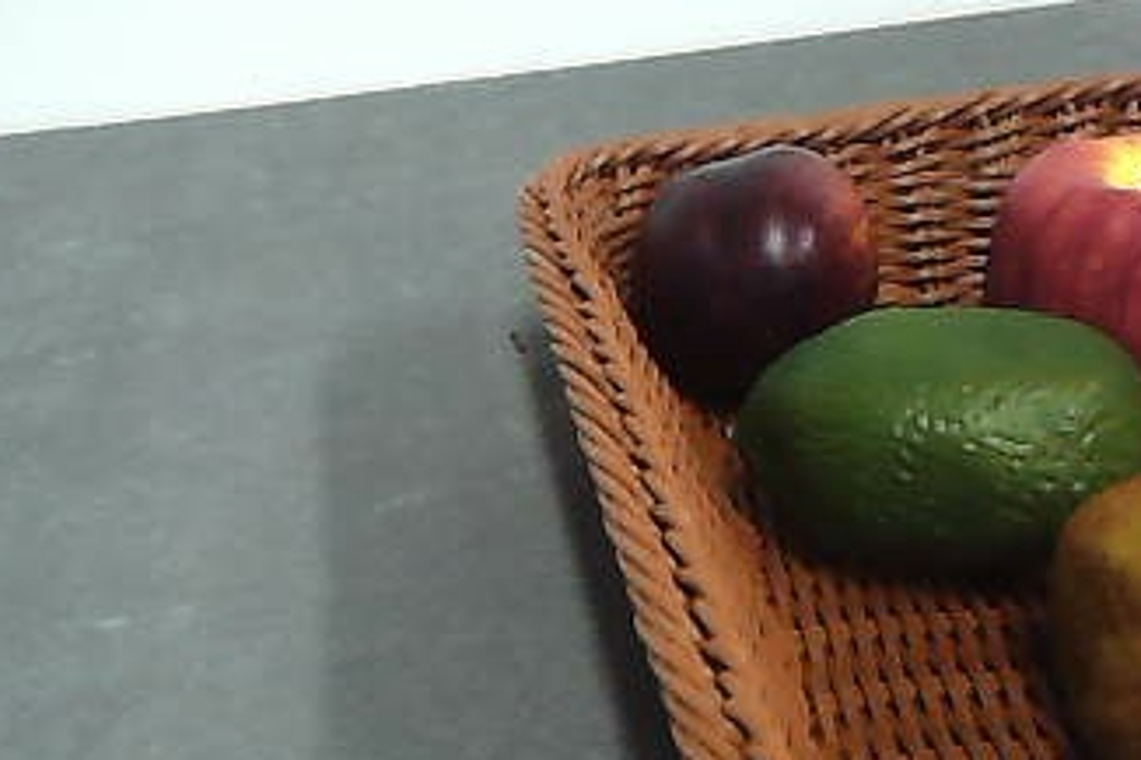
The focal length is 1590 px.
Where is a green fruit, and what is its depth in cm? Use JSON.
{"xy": [918, 443], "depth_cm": 30.7}
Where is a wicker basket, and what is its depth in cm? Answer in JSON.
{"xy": [866, 726], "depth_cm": 29.9}
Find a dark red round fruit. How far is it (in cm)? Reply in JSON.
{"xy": [757, 253], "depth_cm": 37.6}
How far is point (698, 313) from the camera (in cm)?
38.6
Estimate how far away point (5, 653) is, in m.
0.369
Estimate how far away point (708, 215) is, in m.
0.384
